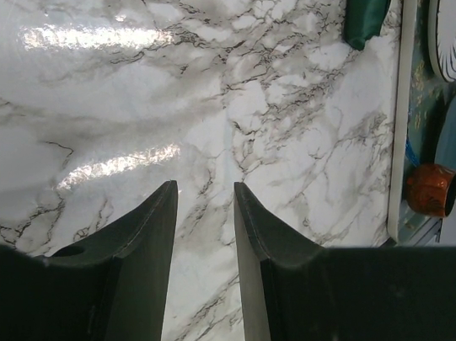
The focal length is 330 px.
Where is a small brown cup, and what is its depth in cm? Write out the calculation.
Position in the image: (432, 183)
Edges: (423, 214), (438, 164)
Apparent size = sqrt((438 - 423)**2 + (214 - 164)**2) = 52 px
True size ~ 7.9 cm
Depth = focal length * true size / apparent size = 330 * 7.9 / 52 = 50.1 cm
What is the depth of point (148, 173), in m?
0.204
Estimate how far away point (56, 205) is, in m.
0.170
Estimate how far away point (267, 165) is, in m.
0.283
